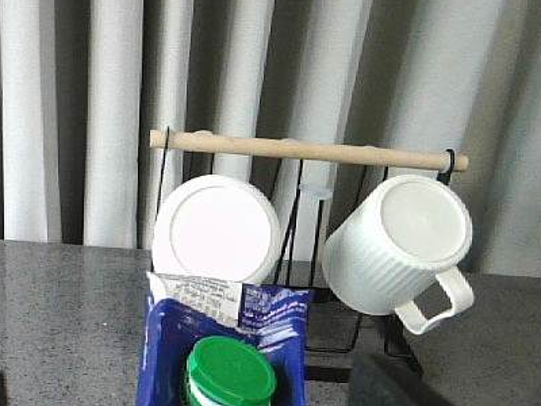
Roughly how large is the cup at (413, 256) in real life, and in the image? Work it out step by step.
True size ~ 11.1 cm
Edges: (362, 312), (463, 203)
Apparent size = sqrt((463 - 362)**2 + (312 - 203)**2) = 149 px
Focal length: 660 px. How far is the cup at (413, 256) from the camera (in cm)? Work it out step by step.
Distance from the camera = focal length * true size / apparent size = 660 * 11.1 / 149 = 49.2 cm
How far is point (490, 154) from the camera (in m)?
0.709
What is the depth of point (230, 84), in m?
0.625
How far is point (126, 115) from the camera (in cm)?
63.4
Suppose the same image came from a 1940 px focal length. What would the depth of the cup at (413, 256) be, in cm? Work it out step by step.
Distance from the camera = focal length * true size / apparent size = 1940 * 11.1 / 149 = 144.5 cm
